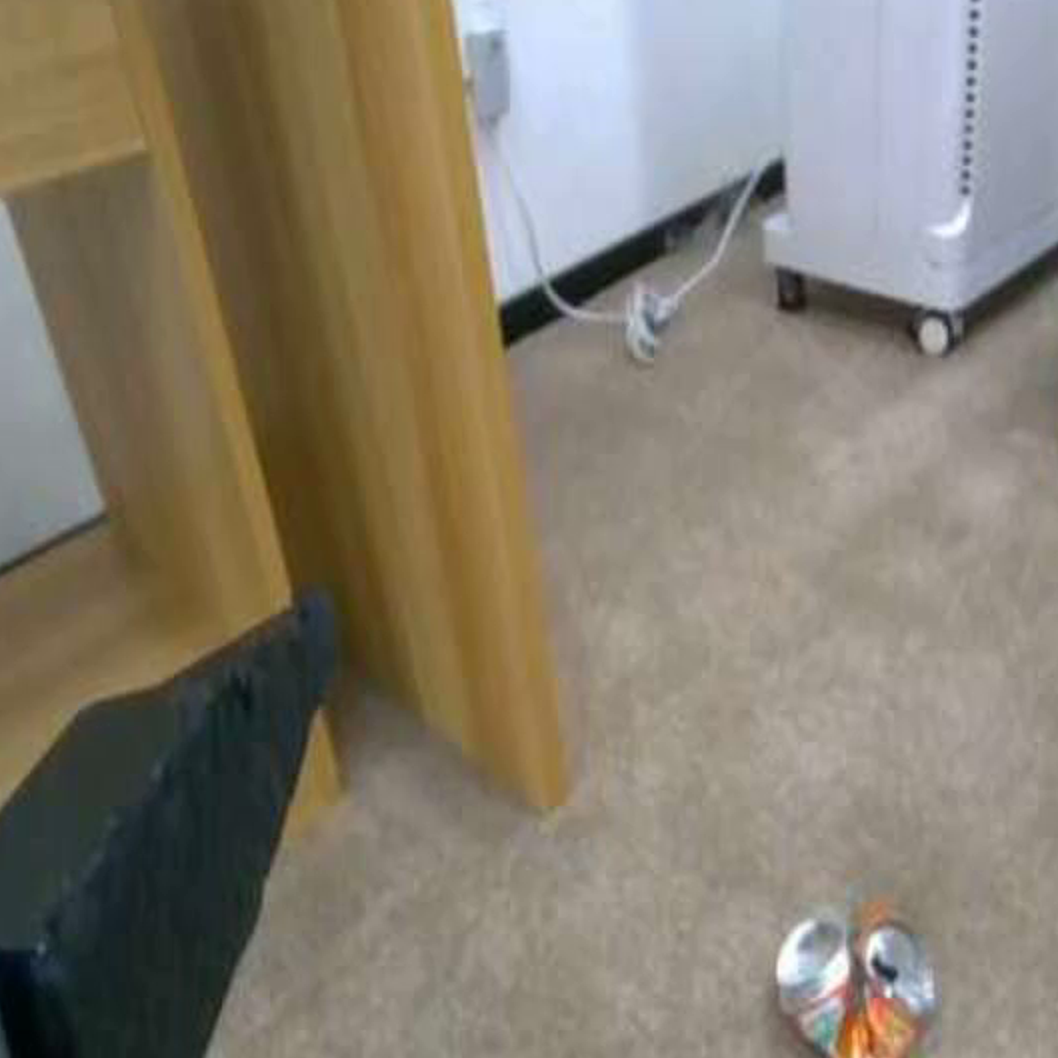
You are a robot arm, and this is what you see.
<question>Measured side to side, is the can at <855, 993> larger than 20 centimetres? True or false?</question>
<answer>false</answer>
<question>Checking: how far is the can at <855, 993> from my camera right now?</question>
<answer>568 millimetres</answer>
